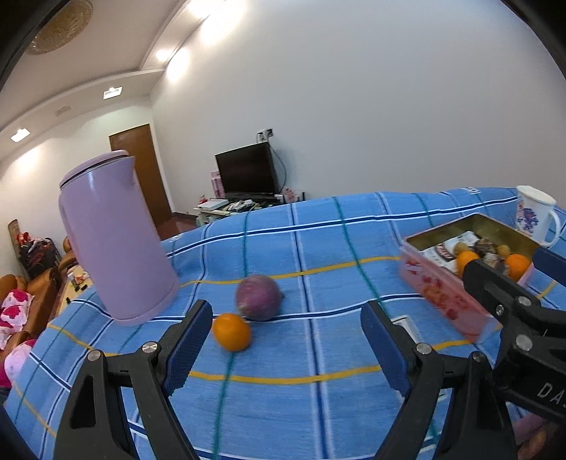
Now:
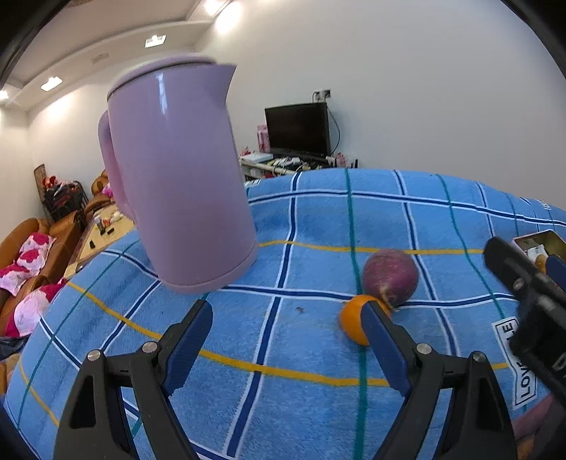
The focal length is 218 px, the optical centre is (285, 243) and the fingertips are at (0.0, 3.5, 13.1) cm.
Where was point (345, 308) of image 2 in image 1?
[213, 324]
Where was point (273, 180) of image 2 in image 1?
[191, 233]
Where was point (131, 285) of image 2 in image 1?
[93, 323]
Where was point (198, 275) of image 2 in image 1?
[133, 311]
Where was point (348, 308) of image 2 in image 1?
[215, 323]
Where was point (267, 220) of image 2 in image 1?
[186, 266]
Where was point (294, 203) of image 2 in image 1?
[204, 249]
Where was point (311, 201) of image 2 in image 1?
[216, 246]
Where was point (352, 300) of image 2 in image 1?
[218, 317]
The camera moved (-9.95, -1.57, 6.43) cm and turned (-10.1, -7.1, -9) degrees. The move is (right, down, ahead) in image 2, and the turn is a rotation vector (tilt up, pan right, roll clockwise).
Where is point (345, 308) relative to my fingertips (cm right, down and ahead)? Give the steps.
In image 1: (213, 324)
Lens distortion: too large to triangulate
Estimated depth ~ 15.4 cm
Right of the camera ~ 4.5 cm
Down from the camera ~ 4.8 cm
Offset = (right, down, depth) - fingertips = (4.5, 4.8, 15.4) - (0.0, 3.5, 13.1) = (4.5, 1.3, 2.3) cm
Would the fingertips close on that exact spot? no
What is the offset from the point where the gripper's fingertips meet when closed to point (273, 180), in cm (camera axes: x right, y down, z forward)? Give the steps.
In image 1: (191, 233)
Lens distortion: too large to triangulate
Estimated depth ~ 32.5 cm
Right of the camera ~ -1.7 cm
Down from the camera ~ -9.7 cm
Offset = (right, down, depth) - fingertips = (-1.7, -9.7, 32.5) - (0.0, 3.5, 13.1) = (-1.7, -13.2, 19.4) cm
Would the fingertips close on that exact spot? no
